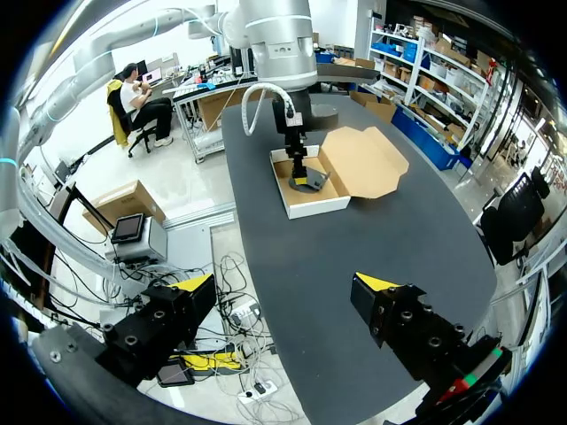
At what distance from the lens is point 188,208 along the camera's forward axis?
52.83 inches

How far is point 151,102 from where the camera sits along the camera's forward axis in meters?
1.641

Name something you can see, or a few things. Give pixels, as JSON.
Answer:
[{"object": "box", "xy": [314, 200]}]

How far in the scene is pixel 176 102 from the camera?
42.80 inches

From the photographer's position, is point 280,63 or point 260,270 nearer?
point 280,63

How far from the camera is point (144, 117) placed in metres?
1.653

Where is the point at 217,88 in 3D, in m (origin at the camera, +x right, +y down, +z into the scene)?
(-0.529, -0.966, 1.151)

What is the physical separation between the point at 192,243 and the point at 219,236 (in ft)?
0.617

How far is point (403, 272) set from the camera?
0.327 m

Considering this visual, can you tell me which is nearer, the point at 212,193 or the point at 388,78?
the point at 212,193

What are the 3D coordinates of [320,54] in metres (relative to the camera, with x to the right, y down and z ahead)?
(0.434, -1.975, 1.670)

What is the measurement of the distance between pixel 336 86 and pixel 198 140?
8.097ft

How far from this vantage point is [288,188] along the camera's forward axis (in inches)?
18.04

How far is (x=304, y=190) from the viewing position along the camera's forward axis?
17.76 inches

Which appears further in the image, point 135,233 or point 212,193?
point 212,193

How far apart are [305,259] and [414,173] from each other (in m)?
0.477

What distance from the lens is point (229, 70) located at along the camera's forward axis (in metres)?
1.358

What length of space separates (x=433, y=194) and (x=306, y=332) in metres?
0.546
